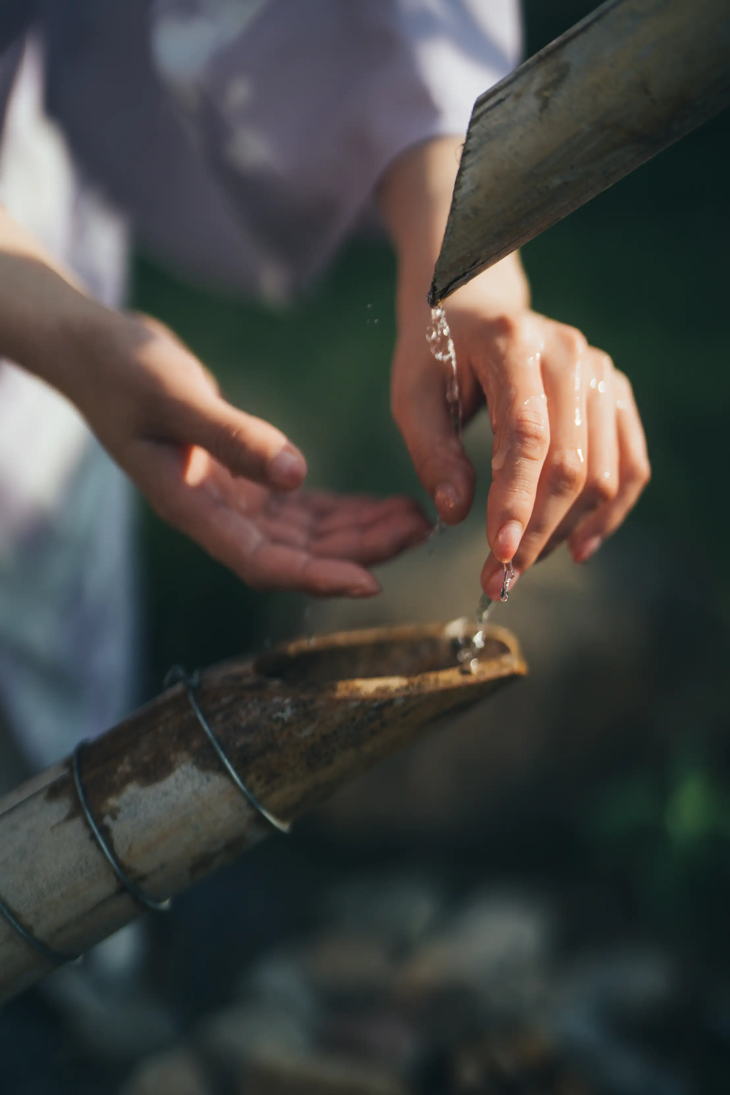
Judging from the image, how far is the wire loop seen at (223,758) from the spot at (277,0)?
Answer: 439 mm
Looking at this photo, is the wire loop seen at (223,758) or the spot at (334,135) farther from where the picture was taken?
Answer: The spot at (334,135)
whether the spot at (357,541) is farther from the viewer than the spot at (277,0)
Yes or no?
Answer: No
How far off is the spot at (597,375) from whoever took this picture?
Answer: 512 mm
What's the straight distance from the spot at (597,375) over to the spot at (357,541)?
Answer: 132 mm
